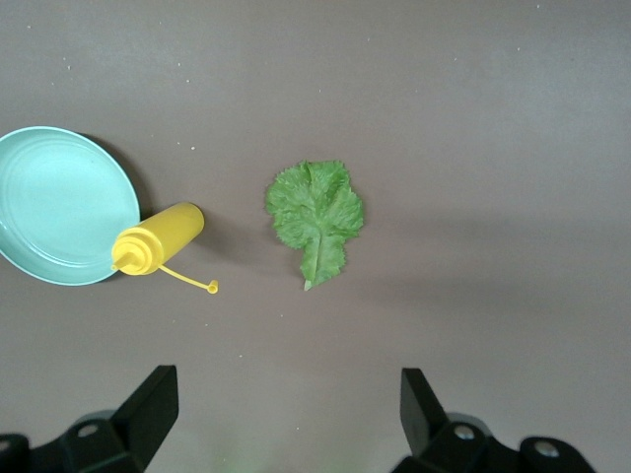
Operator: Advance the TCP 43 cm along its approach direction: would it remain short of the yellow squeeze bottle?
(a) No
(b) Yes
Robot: a
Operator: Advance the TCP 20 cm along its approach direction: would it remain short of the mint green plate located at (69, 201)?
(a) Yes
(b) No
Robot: a
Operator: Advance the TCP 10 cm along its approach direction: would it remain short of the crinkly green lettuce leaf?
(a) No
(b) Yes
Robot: b
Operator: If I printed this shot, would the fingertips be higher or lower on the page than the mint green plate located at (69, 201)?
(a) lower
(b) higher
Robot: a
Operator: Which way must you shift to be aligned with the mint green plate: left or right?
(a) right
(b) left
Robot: b
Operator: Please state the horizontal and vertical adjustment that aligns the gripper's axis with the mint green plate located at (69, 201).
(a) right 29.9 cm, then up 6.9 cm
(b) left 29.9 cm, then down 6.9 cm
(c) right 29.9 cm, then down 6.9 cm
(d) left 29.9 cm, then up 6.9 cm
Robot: d
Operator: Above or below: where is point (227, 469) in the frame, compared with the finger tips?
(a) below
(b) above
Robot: a
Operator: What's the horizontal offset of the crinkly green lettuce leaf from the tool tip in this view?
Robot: Right 0.6 cm
